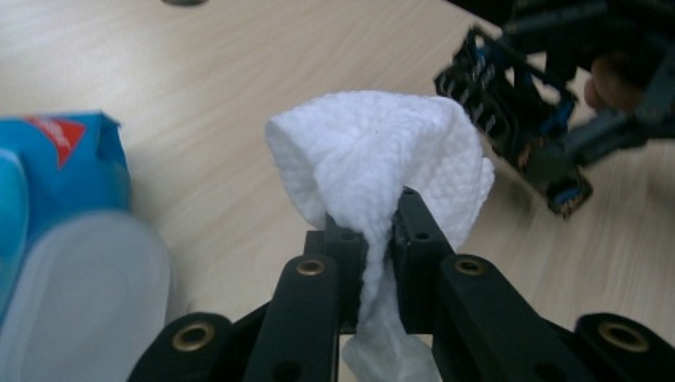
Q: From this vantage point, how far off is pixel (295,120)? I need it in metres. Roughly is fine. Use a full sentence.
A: Pixel (295,120) sits 0.10 metres from the camera.
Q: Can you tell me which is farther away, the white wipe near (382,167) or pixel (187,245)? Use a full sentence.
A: Out of the white wipe near (382,167) and pixel (187,245), the one further from the camera is pixel (187,245).
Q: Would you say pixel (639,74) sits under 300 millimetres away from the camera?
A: Yes.
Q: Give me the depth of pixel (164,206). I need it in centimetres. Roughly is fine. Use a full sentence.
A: The estimated depth of pixel (164,206) from the camera is 21 centimetres.
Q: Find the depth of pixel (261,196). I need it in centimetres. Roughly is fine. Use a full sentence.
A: The z-distance from the camera to pixel (261,196) is 23 centimetres.
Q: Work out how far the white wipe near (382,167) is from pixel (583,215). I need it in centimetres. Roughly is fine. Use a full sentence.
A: Between the white wipe near (382,167) and pixel (583,215), the distance is 25 centimetres.
